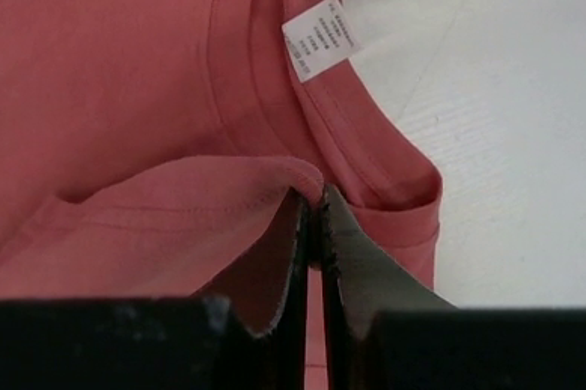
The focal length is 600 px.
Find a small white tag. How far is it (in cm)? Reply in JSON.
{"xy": [320, 36], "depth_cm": 25.1}
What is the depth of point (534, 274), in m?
0.31
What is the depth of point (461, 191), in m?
0.30
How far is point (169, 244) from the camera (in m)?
0.25
